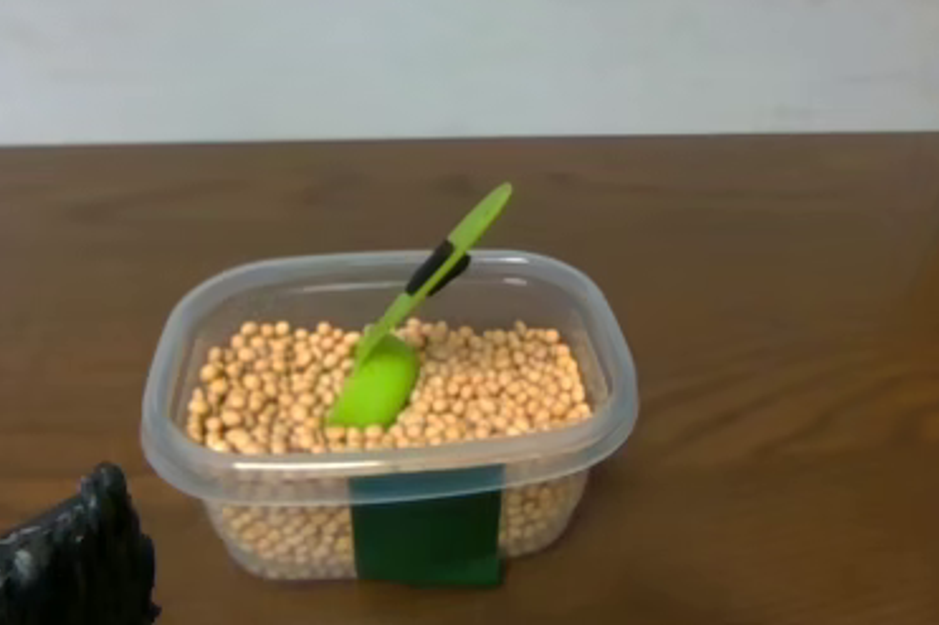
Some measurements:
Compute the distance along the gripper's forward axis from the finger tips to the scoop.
approximately 7.0 in
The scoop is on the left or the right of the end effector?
left
